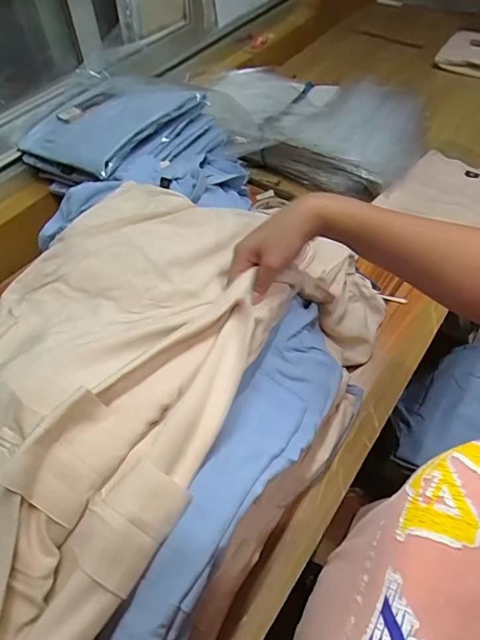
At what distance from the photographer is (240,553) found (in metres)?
0.41

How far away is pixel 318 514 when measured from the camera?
0.51m

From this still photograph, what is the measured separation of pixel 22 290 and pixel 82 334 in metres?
0.11

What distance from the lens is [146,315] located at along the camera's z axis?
44.9 cm

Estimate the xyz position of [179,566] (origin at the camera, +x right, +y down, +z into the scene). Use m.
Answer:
(-0.045, 0.183, 0.328)

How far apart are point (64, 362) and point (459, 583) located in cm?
33.1

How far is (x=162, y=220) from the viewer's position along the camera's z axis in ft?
1.65

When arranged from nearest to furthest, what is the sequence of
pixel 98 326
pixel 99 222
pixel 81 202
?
pixel 98 326, pixel 99 222, pixel 81 202

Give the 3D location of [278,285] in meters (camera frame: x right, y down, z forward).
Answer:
(0.041, -0.037, 0.478)

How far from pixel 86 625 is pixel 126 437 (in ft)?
0.41

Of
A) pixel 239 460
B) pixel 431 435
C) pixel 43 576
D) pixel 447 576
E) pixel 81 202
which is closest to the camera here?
pixel 447 576

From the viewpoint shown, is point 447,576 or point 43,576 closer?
point 447,576

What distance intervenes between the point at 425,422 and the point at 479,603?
0.94 metres

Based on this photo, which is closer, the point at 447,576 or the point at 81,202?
the point at 447,576

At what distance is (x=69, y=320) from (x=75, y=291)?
0.130 ft

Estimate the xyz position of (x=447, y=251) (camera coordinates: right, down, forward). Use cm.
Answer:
(18.4, -6.1, 39.2)

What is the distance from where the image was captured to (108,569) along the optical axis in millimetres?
308

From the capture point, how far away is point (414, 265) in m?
0.41

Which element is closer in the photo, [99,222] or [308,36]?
[99,222]

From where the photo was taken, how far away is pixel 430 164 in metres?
0.84

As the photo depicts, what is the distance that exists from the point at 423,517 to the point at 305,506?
1.057 feet

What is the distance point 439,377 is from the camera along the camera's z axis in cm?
105.3

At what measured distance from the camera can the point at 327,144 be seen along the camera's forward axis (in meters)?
0.78
